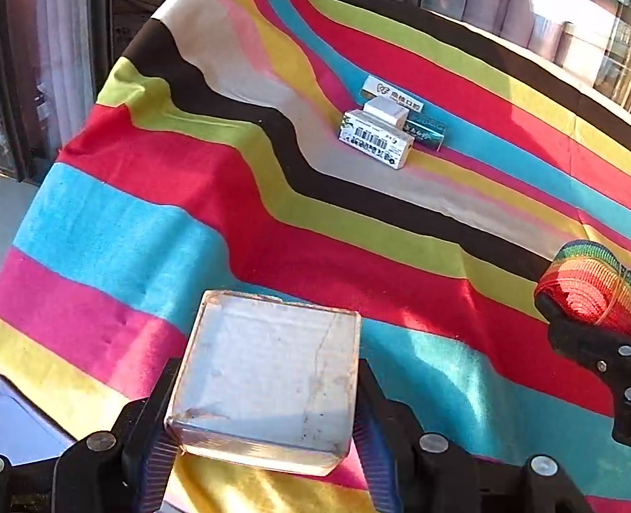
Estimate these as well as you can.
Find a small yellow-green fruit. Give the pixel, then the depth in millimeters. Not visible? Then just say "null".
null
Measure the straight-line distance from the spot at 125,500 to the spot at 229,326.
~50 mm
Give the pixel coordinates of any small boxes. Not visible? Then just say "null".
377,130
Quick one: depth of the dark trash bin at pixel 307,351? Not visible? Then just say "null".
null
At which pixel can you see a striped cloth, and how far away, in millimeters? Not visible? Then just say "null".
208,205, 216 mm
